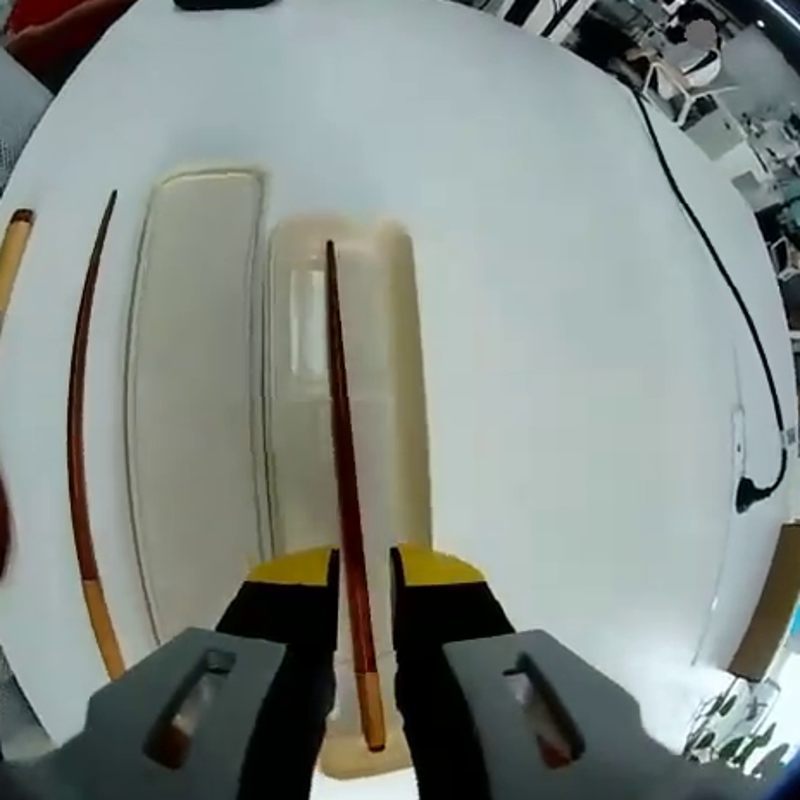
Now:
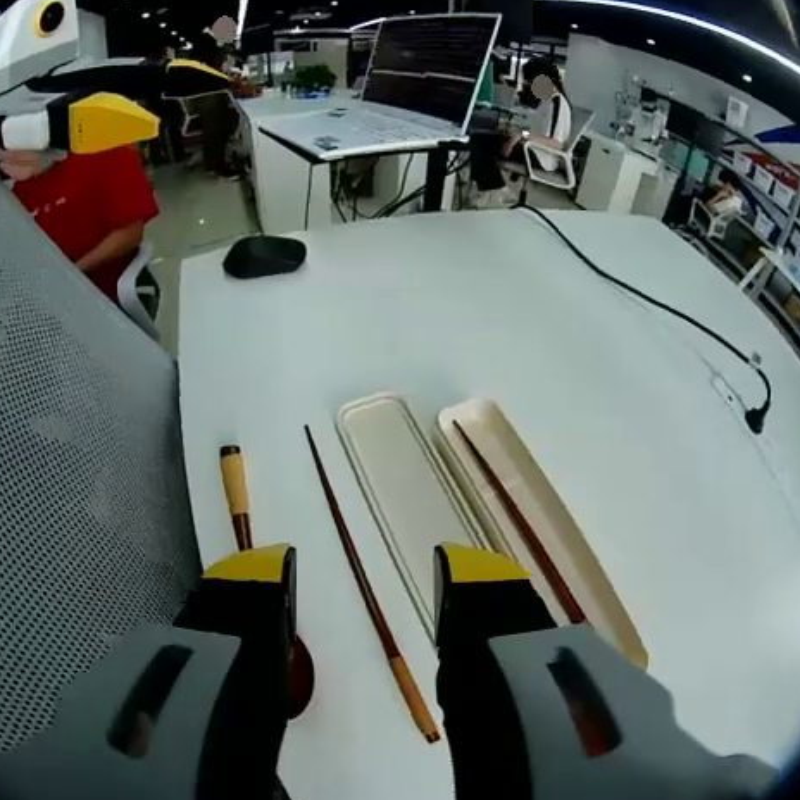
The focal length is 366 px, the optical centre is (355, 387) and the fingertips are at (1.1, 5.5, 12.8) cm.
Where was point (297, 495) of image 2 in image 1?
[56, 288]
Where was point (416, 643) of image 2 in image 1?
[121, 562]
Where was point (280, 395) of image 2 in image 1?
[119, 146]
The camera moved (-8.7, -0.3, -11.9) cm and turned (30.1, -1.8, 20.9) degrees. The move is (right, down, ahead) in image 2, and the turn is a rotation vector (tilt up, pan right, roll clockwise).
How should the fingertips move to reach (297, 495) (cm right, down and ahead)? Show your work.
Match in image 1: (56, 288)
Lens distortion: too large to triangulate
Depth ≈ 23.6 cm
Right of the camera ≈ -3.9 cm
Down from the camera ≈ 7.3 cm
From the fingertips = (right, down, depth) - fingertips = (-3.9, 7.3, 23.6) - (1.1, 5.5, 12.8) = (-5.0, 1.8, 10.8) cm
If I closed now, would that point be between the fingertips? no
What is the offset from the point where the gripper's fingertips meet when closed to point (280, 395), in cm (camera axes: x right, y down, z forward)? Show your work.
Match in image 1: (119, 146)
Lens distortion: too large to triangulate
Depth ≈ 29.2 cm
Right of the camera = (x - centre x) * depth / focal length = (280 - 355) * 29.2 / 366 = -6.0 cm
Down from the camera = (y - centre y) * depth / focal length = (395 - 387) * 29.2 / 366 = 0.6 cm
From the fingertips = (right, down, depth) - fingertips = (-6.0, 0.6, 29.2) - (1.1, 5.5, 12.8) = (-7.1, -4.9, 16.4) cm
If I closed now, would that point be between the fingertips? no
